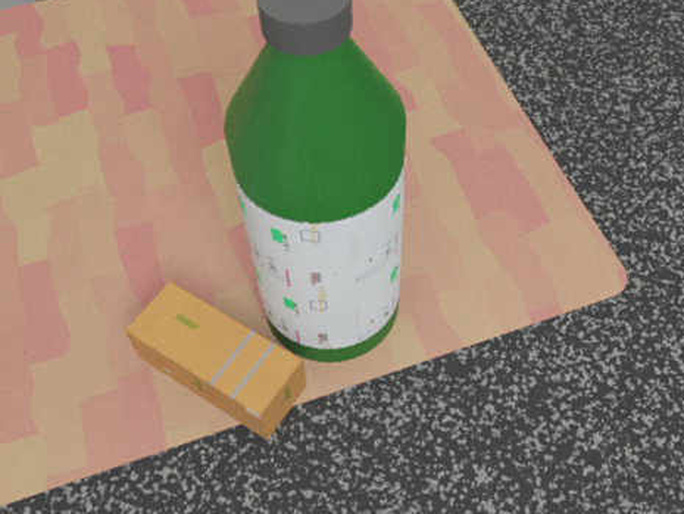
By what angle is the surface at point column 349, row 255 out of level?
roughly 90 deg

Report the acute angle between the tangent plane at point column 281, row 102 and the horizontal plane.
roughly 61 deg

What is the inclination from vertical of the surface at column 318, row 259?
roughly 0 deg

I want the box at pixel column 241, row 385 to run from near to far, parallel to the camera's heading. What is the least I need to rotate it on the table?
roughly 53 deg

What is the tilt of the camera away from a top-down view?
roughly 33 deg

